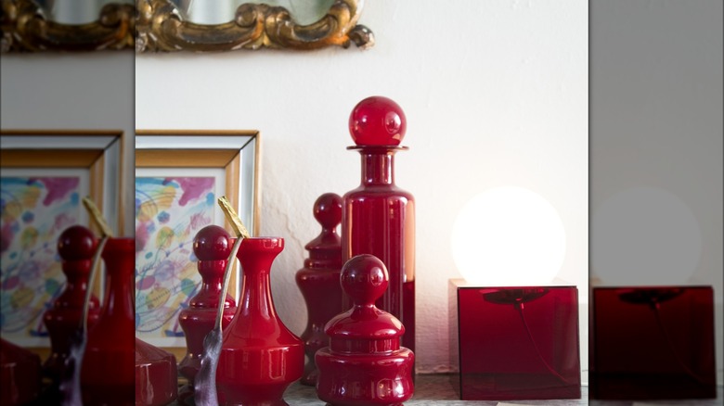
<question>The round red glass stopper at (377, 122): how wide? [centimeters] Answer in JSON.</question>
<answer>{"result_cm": 6.6}</answer>
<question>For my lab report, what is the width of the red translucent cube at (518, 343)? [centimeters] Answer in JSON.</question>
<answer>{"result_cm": 13.5}</answer>
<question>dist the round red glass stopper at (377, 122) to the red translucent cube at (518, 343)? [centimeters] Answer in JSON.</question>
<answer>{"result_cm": 29.4}</answer>
